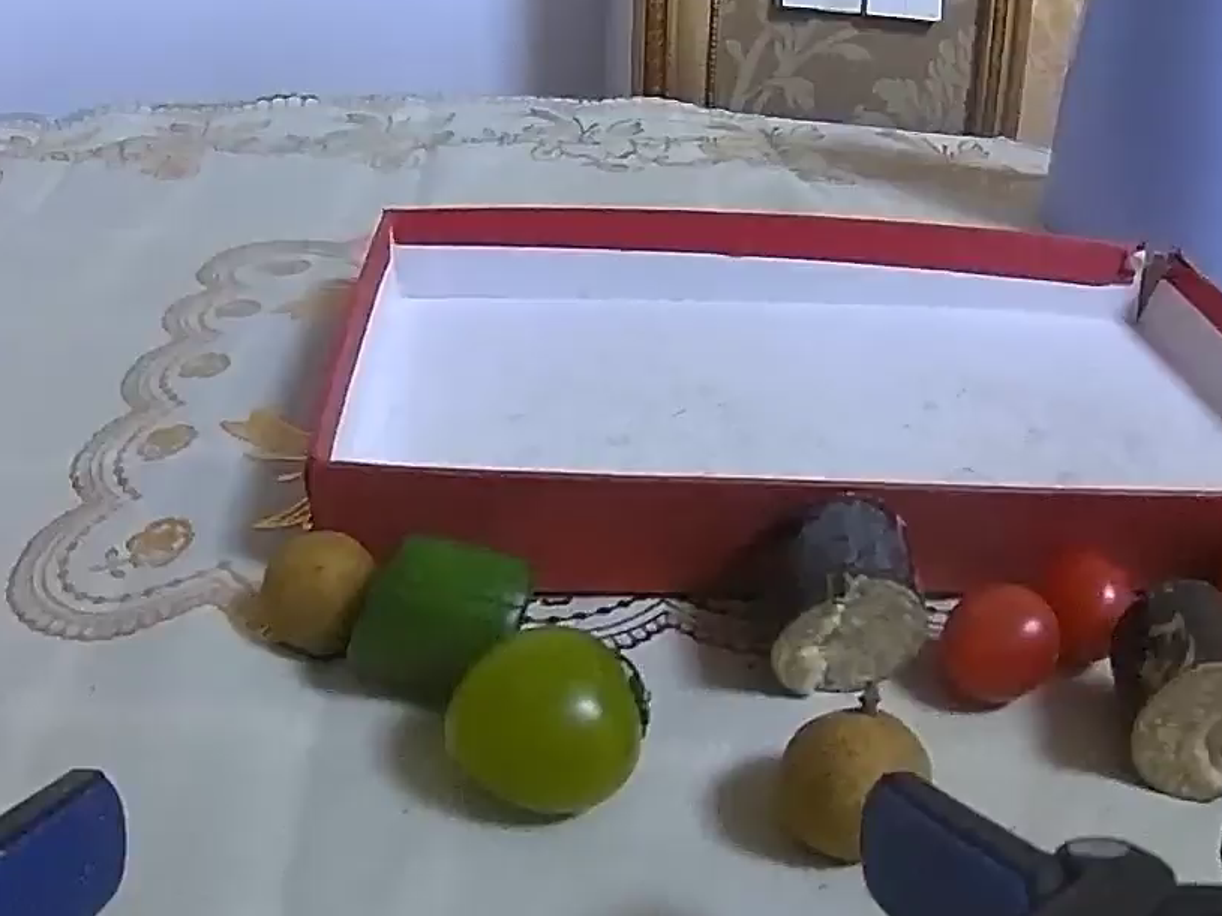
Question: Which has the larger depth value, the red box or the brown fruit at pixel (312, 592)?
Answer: That's the red box.

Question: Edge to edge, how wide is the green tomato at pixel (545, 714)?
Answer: Looks like 34mm.

